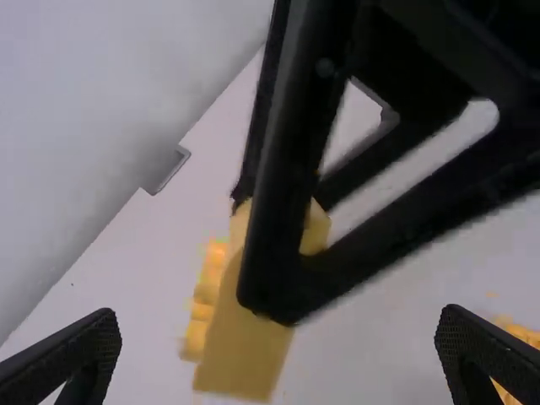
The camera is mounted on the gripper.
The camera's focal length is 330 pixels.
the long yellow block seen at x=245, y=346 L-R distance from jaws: Left: 0.8 centimetres.
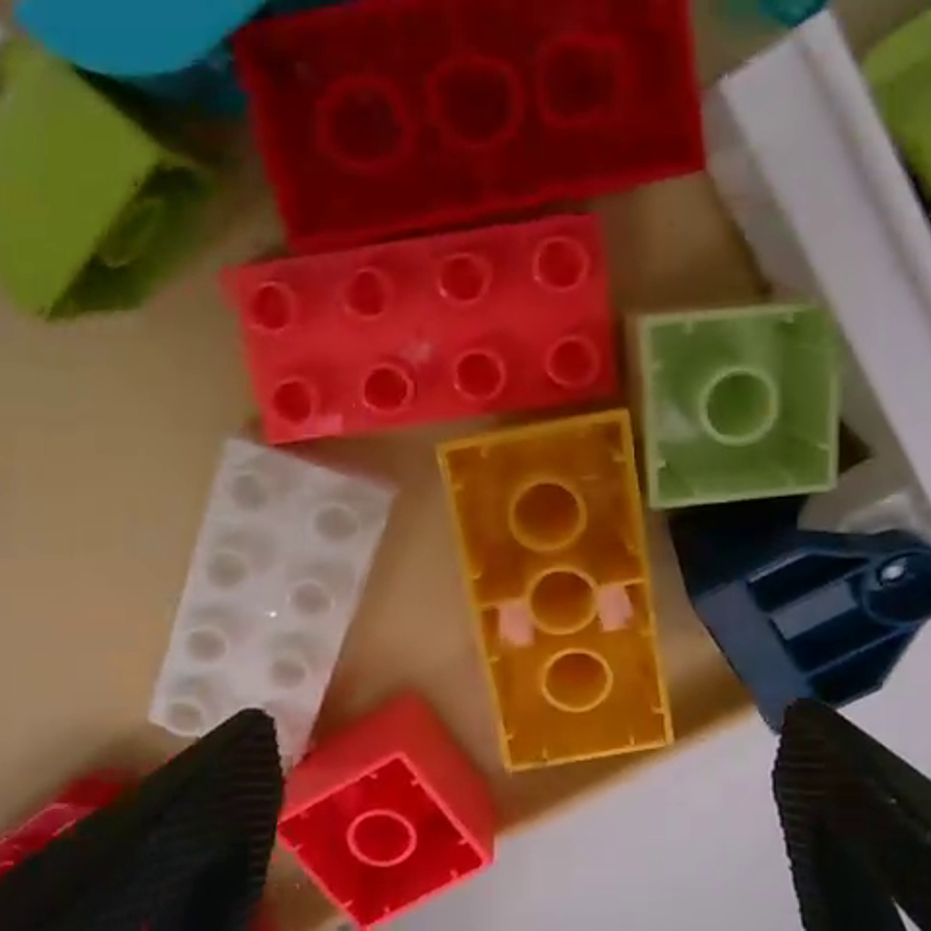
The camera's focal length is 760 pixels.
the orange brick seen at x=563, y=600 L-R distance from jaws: Right: 0.6 centimetres.
